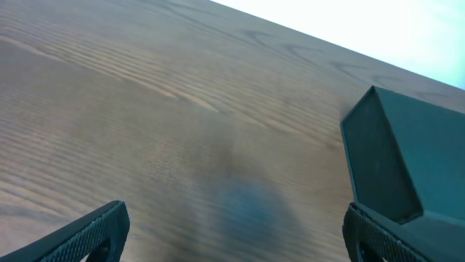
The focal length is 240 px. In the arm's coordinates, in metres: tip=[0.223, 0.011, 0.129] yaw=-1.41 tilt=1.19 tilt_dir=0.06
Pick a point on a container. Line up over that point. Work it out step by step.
Container: pixel (414, 167)
Going straight down, the gripper lands: below the picture
Error right in the picture ≈ 0.201 m
Error up in the picture ≈ 0.089 m
Picture right, in the arm's axes = (cos(yaw), sin(yaw)) = (cos(-1.41), sin(-1.41)) = (0.160, -0.987)
Picture up, in the arm's axes = (-sin(yaw), cos(yaw)) = (0.987, 0.160)
Move = error right × picture right + error up × picture up = 0.201 × (0.160, -0.987) + 0.089 × (0.987, 0.160) = (0.120, -0.184) m
Target = tip + move = (0.223, 0.011) + (0.120, -0.184) = (0.343, -0.173) m
Distance to move = √(0.120² + (-0.184)²) = 0.220 m
Lined up to begin with (within 0.02 m)? 0.220 ≥ 0.02, so no
